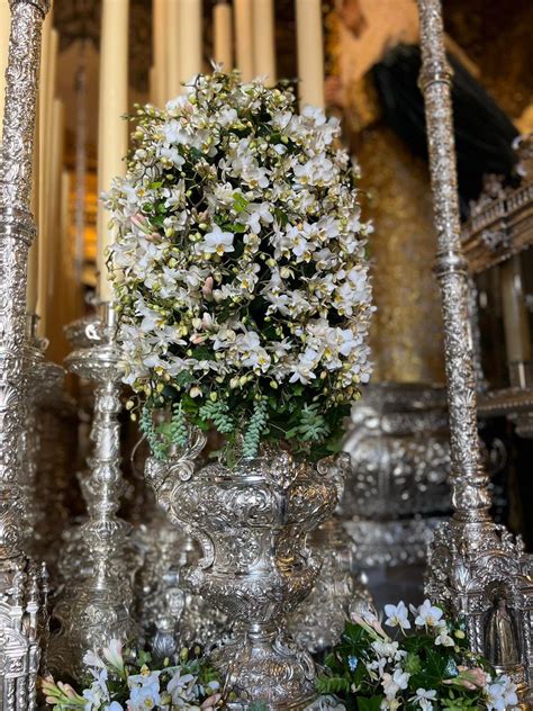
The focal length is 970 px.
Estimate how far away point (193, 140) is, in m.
1.246
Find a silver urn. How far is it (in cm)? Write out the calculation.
Position in the image: (254, 559)
Opposite edges: (200, 435), (279, 708)
Apparent span = √((279 − 200)² + (708 − 435)²) = 284 px
True span ≈ 36.2 cm
Depth = focal length × true span / apparent span = 970 × 36.2 / 284 = 123.6 cm
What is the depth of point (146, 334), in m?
1.229
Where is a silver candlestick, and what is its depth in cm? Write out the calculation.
Position in the image: (102, 527)
Opposite edges: (79, 675), (109, 304)
Apparent span = √((109 − 79)² + (675 − 304)²) = 372 px
True span ≈ 54.6 cm
Depth = focal length × true span / apparent span = 970 × 54.6 / 372 = 142.4 cm
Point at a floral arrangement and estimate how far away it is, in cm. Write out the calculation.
Position in the image: (241, 268)
Opposite edges: (220, 72), (254, 453)
Apparent span = √((254 − 220)² + (453 − 72)²) = 383 px
True span ≈ 48.7 cm
Depth = focal length × true span / apparent span = 970 × 48.7 / 383 = 123.3 cm
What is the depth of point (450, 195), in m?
1.550
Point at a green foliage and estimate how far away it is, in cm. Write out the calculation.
Position in the image: (255, 429)
Opposite edges: (247, 457), (263, 399)
Apparent span = √((263 − 247)² + (457 − 399)²) = 60 px
True span ≈ 7.4 cm
Depth = focal length × true span / apparent span = 970 × 7.4 / 60 = 119.6 cm
